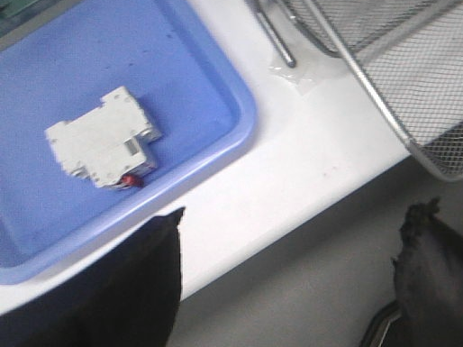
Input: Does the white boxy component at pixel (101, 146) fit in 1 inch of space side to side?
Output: no
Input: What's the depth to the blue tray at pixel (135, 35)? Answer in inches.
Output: Approximately 16.3 inches.
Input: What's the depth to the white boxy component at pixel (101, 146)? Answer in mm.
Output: I'd estimate 354 millimeters.
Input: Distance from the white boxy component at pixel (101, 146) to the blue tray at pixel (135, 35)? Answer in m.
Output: ~0.119 meters
